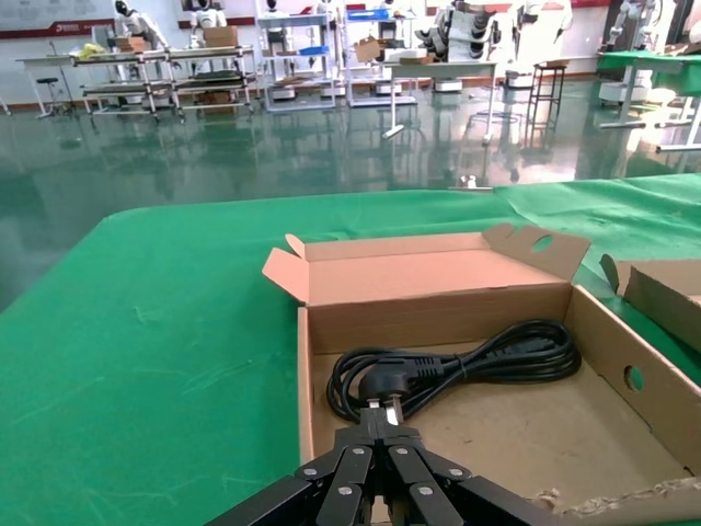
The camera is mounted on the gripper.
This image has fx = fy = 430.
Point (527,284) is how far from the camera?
0.38 metres
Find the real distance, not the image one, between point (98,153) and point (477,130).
3.35 metres
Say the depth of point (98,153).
3.71 metres
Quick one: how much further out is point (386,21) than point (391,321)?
3.64 metres
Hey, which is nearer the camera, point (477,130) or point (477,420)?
point (477,420)
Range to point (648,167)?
2.84 metres
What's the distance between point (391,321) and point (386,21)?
4.33 metres
